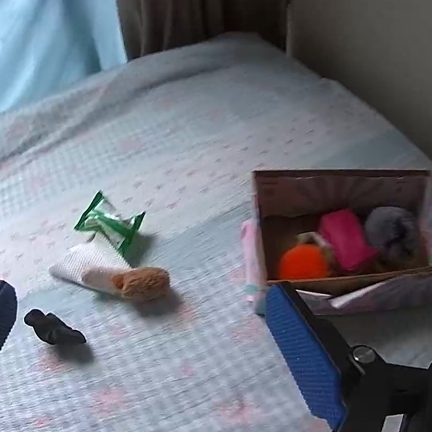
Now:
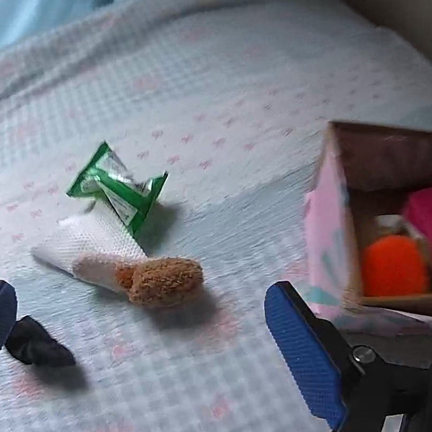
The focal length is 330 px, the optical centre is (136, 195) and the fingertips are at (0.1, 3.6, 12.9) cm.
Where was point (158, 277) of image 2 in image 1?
[139, 278]
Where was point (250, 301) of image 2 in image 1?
[204, 296]
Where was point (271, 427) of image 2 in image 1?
[225, 381]
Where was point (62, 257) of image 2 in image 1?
[73, 272]
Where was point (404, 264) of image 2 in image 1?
[309, 264]
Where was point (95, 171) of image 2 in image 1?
[94, 212]
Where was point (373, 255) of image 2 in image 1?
[285, 260]
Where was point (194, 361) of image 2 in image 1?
[167, 337]
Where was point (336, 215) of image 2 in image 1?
[257, 235]
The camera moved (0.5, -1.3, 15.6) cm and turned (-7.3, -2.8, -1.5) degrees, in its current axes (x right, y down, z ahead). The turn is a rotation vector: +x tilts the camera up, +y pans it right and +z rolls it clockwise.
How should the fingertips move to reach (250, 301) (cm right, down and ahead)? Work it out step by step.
In image 1: (204, 296)
Lens distortion: noticeable, but triangulation still works here
Without the rotation = (204, 296) rotated by (7.3, 2.8, 1.5) degrees = (217, 254)
Disparity in y = 254 - 301 = -47 px
Pixels from centre = 254 - 195 = 59 px
Depth = (focal length * move down - pixels from centre * move ahead) / disparity = (330 * (-1.3) - 59 * 15.6) / (-47) = (-429 - 920.4) / (-47) = -1349.4 / (-47) = 28.7 cm
Right of the camera ~ 10.8 cm
Down from the camera ~ 10.0 cm
Offset = (right, down, depth) - fingertips = (10.8, 10.0, 28.7) - (0.1, 3.6, 12.9) = (10.7, 6.4, 15.8) cm
Between the fingers? no
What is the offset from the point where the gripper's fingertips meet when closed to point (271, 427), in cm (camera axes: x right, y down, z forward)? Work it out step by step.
In image 1: (225, 381)
Lens distortion: too large to triangulate
Depth by eye ~ 21.2 cm
Right of the camera ~ 11.6 cm
Down from the camera ~ 19.9 cm
Offset = (right, down, depth) - fingertips = (11.6, 19.9, 21.2) - (0.1, 3.6, 12.9) = (11.5, 16.3, 8.3) cm
Between the fingers? no
